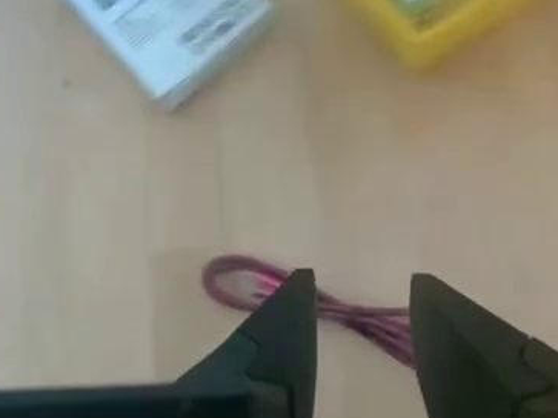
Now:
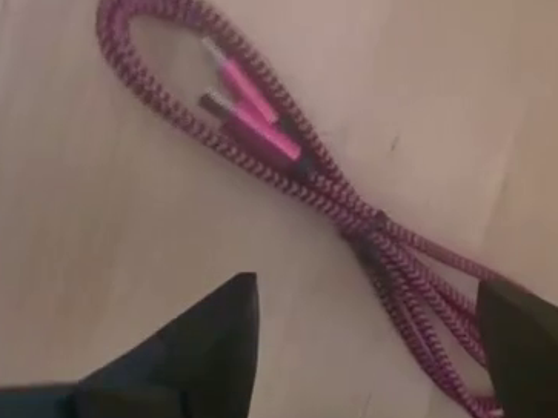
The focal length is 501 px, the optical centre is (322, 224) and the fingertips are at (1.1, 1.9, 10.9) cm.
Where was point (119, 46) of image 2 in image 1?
[213, 289]
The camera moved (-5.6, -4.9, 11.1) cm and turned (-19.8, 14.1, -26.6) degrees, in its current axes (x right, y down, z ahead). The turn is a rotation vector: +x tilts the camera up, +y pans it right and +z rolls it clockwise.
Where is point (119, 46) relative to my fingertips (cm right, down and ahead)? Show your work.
Same point in image 1: (213, 289)
Lens distortion: small
Corrected for the turn = (213, 289) rotated by (19.8, -14.1, 26.6) degrees = (93, 22)
Parallax in x = 93 - 119 = -26 px
Pixels from centre = 93 - 322 = -229 px
Depth = (focal length × move right - pixels from centre × move ahead) / parallax = (501 × (-5.6) - (-229) × 11.1) / (-26) = (-2805.6 - (-2541.9)) / (-26) = -263.7 / (-26) = 10.1 cm
Right of the camera = (x - centre x) × depth / focal length = (119 - 322) × 10.1 / 501 = -4.1 cm
Down from the camera = (y - centre y) × depth / focal length = (46 - 224) × 10.1 / 501 = -3.6 cm
From the fingertips = (right, down, depth) - fingertips = (-4.1, -3.6, 10.1) - (1.1, 1.9, 10.9) = (-5.2, -5.5, -0.8) cm
Between the fingers? no
